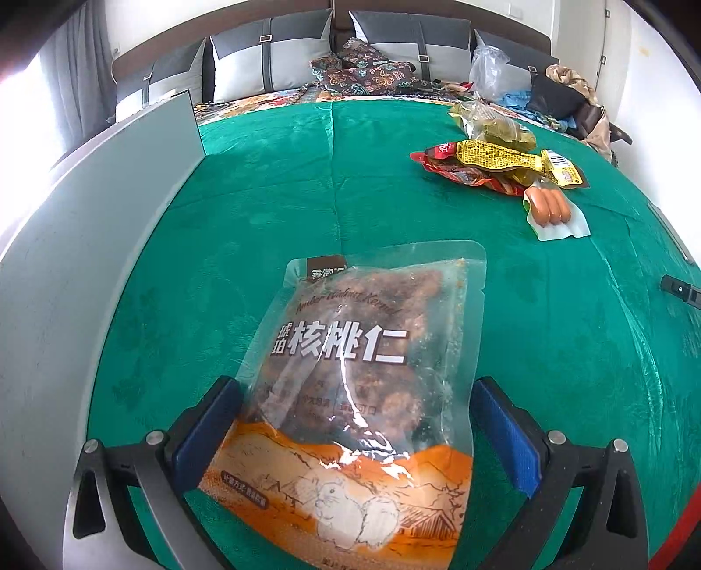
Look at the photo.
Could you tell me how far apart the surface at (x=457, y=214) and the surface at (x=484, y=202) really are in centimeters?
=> 3.9 centimeters.
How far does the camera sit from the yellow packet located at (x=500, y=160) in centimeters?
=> 20.1 centimeters.
